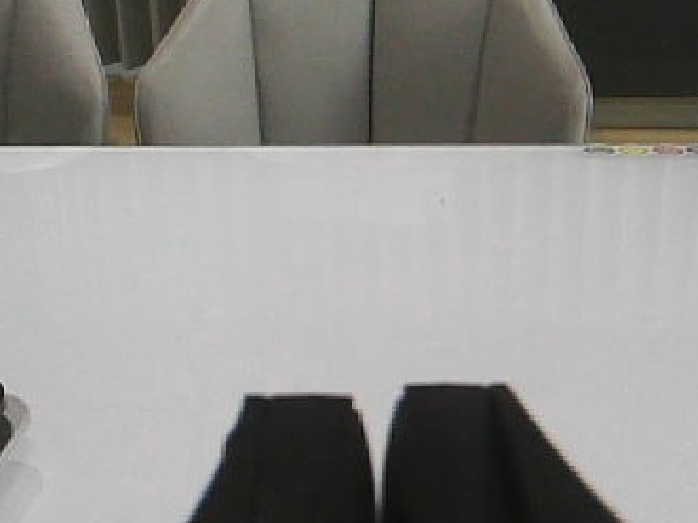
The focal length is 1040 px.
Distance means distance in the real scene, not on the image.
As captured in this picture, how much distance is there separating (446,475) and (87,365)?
18.34 inches

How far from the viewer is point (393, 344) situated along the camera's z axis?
0.56m

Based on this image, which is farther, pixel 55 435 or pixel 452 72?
pixel 452 72

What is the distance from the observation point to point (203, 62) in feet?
3.61

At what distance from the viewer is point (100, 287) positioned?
63.7cm

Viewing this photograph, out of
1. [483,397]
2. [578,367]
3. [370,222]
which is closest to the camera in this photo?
[483,397]

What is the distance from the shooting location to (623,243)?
678 mm

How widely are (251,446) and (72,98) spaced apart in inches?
39.97

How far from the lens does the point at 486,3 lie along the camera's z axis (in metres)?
1.08

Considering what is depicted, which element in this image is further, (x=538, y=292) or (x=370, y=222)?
(x=370, y=222)

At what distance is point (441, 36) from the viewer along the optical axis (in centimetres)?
110.8

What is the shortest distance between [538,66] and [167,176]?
1.350 feet

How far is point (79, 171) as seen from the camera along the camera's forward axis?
2.742 feet

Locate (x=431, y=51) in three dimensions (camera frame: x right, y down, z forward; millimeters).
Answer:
(90, -228, 1116)

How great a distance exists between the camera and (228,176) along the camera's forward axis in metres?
0.82

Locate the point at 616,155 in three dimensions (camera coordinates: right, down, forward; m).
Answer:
(0.217, -0.086, 0.836)

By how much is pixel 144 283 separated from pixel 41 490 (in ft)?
0.68

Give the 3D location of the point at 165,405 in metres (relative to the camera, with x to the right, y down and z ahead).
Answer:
(-0.089, 0.070, 0.512)

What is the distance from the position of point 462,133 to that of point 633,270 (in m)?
0.49

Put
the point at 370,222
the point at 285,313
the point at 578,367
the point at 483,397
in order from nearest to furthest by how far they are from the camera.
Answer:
the point at 483,397
the point at 578,367
the point at 285,313
the point at 370,222

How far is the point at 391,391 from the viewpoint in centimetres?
52.1

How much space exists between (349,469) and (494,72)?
1003 millimetres

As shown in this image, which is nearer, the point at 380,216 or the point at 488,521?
the point at 488,521
